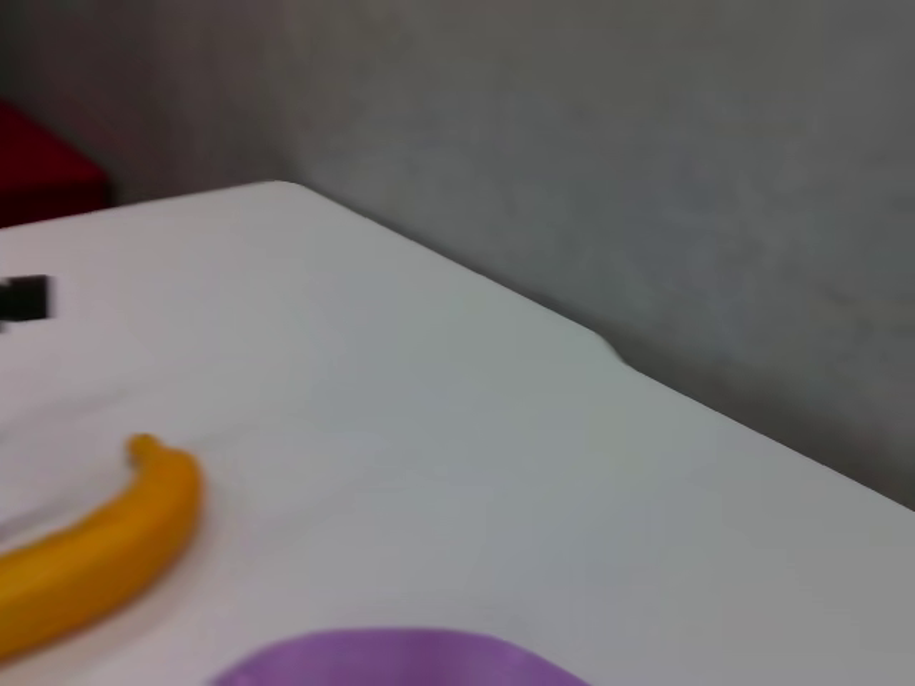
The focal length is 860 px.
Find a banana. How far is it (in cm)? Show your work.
Position in the image: (100, 549)
Endpoints: (67, 526), (133, 599)
Apparent span = √((133 - 67)² + (599 - 526)²) = 98 px
Physical span ≈ 4.4 cm
Depth = focal length × physical span / apparent span = 860 × 4.4 / 98 = 38.6 cm
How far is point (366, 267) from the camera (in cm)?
75.0
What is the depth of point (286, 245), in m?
0.772
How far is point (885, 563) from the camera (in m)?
0.491
